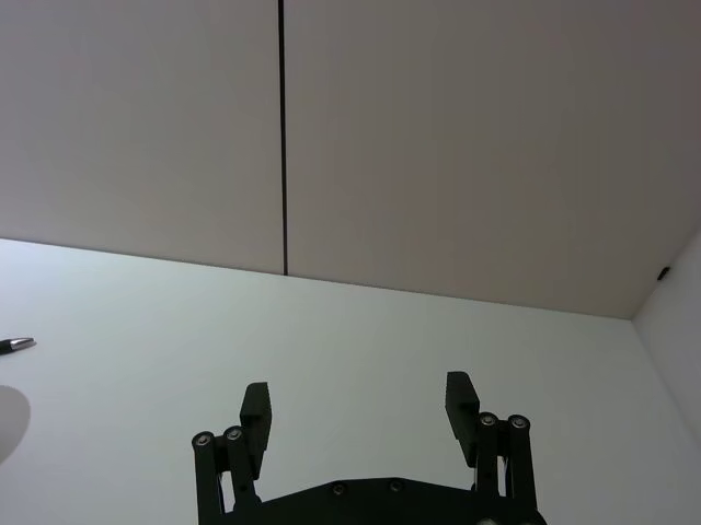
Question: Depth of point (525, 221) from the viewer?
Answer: Looks like 0.428 m.

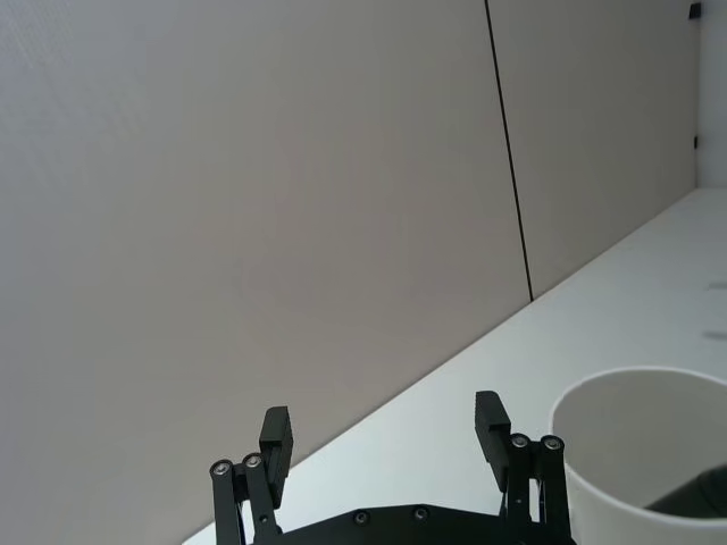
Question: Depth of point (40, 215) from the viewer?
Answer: Looks like 0.263 m.

